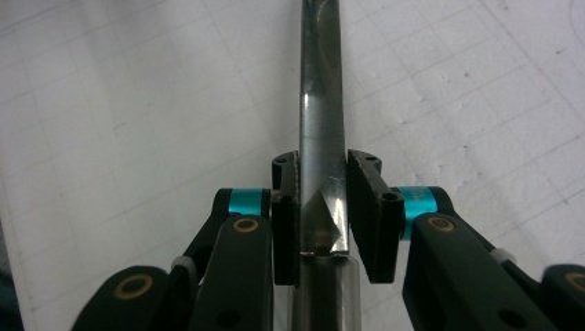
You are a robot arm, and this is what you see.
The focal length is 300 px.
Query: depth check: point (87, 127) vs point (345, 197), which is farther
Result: Point (87, 127) is further.
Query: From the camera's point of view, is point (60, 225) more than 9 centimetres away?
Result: Yes.
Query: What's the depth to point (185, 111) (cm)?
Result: The camera is 14.1 centimetres from point (185, 111).
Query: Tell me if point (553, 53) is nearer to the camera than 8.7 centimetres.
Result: No.
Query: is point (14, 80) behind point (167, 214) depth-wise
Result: Yes.
